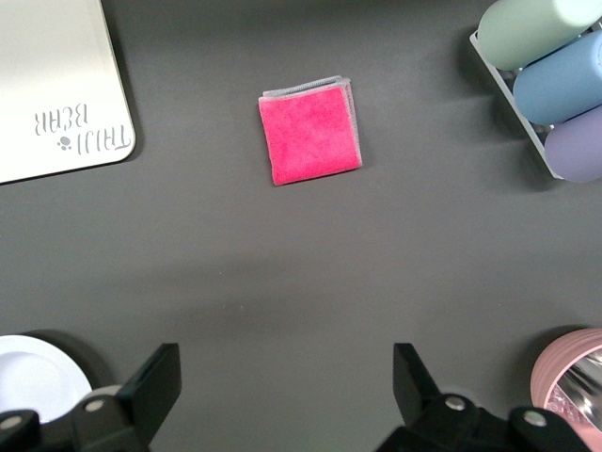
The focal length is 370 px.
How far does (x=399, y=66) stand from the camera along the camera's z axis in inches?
18.40

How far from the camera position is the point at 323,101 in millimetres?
464

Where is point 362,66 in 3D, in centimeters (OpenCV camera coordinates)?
(7.5, -20.8, 47.0)

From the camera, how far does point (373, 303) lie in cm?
53.4

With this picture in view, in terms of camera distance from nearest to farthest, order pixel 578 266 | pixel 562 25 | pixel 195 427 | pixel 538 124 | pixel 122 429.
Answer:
pixel 122 429, pixel 562 25, pixel 538 124, pixel 578 266, pixel 195 427

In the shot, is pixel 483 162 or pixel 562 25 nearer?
pixel 562 25

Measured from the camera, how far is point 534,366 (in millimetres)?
513

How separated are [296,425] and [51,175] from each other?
0.533 metres

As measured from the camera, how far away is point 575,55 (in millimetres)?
339

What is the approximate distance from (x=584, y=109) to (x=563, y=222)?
18.3 centimetres

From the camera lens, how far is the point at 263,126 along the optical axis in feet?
1.608

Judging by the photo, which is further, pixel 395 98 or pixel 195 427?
pixel 195 427

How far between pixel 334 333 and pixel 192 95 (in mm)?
394

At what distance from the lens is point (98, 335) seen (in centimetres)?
57.1

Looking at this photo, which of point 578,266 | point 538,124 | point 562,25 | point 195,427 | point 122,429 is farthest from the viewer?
point 195,427

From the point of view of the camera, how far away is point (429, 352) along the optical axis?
1.788 feet

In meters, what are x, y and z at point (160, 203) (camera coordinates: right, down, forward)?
(-0.206, -0.034, 0.521)

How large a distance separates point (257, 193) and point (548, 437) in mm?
451

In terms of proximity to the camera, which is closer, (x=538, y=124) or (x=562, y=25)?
(x=562, y=25)

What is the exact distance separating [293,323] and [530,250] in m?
0.354

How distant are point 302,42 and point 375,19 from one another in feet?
0.318

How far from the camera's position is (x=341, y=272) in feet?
1.730

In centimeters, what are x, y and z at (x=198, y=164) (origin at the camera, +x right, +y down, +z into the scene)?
(-14.7, -8.8, 50.6)
